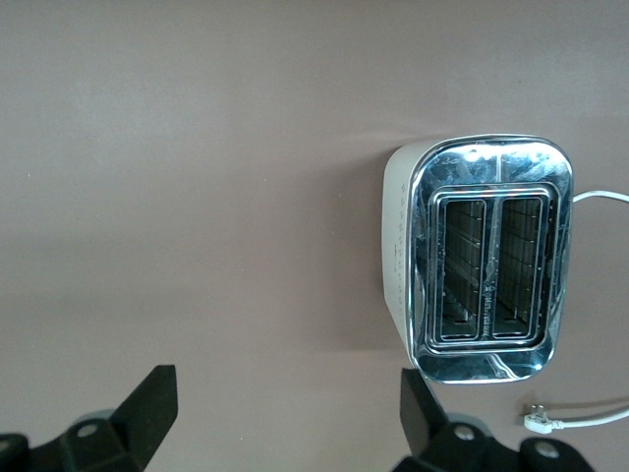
Next, the distance between pixel column 519, row 169 and pixel column 103, row 202. Use centimeters. Approx. 51.7 centimeters
Pixel column 103, row 202 vs pixel column 519, row 169, which is nearer the lens? Pixel column 519, row 169
Guess how far pixel column 516, row 410 is from the lens. Use centimeters. Approx. 60.1 centimeters
From where this photo was taken, how far away is pixel column 62, row 56 (centimeters)? Approx. 48.9 centimeters
Tell me the distance from the viewpoint to pixel column 560, row 248. Use centimeters. Approx. 35.6 centimeters
